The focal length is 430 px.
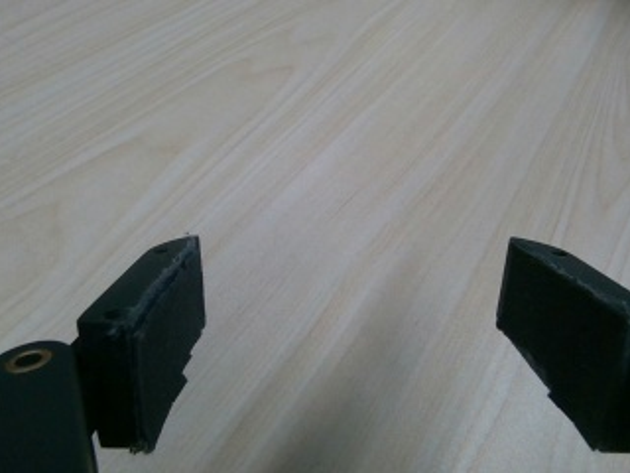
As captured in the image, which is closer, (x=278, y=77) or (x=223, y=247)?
(x=223, y=247)

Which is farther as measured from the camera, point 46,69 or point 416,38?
point 416,38

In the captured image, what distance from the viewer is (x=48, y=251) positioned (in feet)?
0.509

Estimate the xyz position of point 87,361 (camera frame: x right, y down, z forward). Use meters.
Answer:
(-0.035, 0.019, 0.066)

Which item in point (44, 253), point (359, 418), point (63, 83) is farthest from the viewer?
point (63, 83)

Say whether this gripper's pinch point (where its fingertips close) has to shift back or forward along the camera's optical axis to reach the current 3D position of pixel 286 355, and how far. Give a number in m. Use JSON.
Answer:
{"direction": "forward", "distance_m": 0.029}

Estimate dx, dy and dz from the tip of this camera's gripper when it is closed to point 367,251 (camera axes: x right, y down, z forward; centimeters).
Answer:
(1.1, -0.2, 5.5)

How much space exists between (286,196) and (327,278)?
0.042 metres

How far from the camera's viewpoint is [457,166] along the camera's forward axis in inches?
7.86

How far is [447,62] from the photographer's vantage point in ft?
0.806

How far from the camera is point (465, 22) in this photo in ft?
0.890

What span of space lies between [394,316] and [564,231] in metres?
0.090

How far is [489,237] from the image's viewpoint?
0.178 metres

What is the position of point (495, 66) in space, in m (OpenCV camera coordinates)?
(0.105, -0.099, 0.248)

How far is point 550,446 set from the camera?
0.134 meters

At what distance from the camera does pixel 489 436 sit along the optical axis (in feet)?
0.440

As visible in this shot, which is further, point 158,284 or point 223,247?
point 223,247

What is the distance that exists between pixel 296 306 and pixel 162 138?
0.100 meters

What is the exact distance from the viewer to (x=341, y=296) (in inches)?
6.17

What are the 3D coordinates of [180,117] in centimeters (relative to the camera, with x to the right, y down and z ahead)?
(-6.3, -5.6, 20.0)

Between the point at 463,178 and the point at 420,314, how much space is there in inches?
2.92

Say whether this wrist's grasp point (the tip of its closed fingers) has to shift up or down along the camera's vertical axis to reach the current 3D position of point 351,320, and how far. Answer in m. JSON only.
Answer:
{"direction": "down", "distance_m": 0.022}

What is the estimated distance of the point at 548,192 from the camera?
19.6 centimetres

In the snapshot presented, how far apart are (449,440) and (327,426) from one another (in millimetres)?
38

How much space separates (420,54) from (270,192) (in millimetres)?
136

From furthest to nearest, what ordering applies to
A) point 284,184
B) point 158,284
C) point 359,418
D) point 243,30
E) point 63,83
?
point 243,30 > point 63,83 > point 284,184 > point 359,418 > point 158,284

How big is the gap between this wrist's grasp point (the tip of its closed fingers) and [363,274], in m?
0.050
